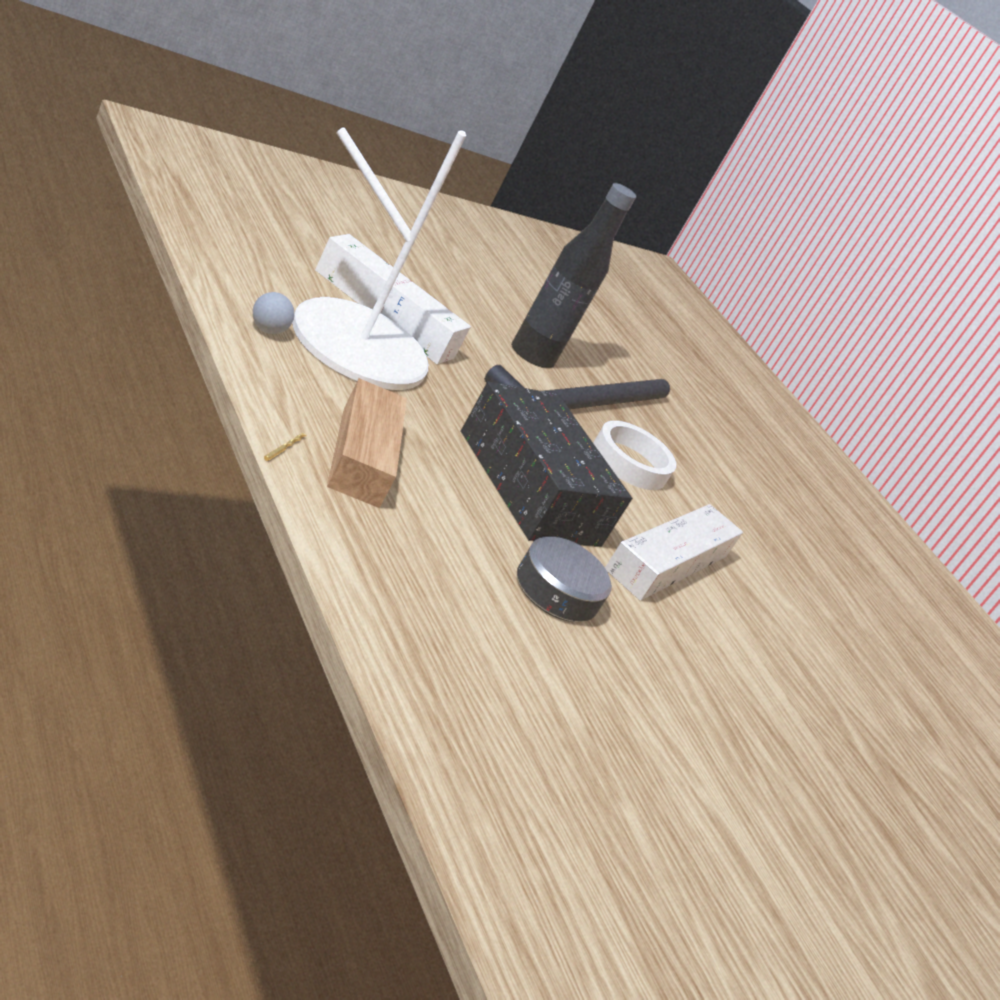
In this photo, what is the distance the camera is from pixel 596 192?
3.382 meters

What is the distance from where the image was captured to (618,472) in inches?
59.04

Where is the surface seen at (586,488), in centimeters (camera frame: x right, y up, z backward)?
(8.3, 1.1, -130.0)

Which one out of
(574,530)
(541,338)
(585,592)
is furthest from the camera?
(541,338)

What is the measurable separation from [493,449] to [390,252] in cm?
44.6

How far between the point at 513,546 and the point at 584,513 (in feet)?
0.264

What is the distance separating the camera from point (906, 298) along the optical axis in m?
1.821

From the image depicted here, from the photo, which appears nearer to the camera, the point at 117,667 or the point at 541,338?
the point at 541,338

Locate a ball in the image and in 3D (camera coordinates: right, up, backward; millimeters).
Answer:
[273, 313], at (-228, 188, -1366)

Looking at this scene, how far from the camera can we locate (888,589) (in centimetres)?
159.5

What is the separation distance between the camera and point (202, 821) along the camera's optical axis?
6.740 ft

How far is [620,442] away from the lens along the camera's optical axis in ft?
5.153

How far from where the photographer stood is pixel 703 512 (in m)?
1.445

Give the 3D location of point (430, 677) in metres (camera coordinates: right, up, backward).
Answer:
(-0.055, -0.141, -1.075)

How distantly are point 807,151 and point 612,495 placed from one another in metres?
0.917

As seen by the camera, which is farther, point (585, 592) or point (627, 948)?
point (585, 592)

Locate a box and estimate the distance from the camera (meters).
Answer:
[544, 465], 1.298 meters

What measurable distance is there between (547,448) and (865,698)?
1.346 ft

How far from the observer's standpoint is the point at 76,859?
189.9 cm
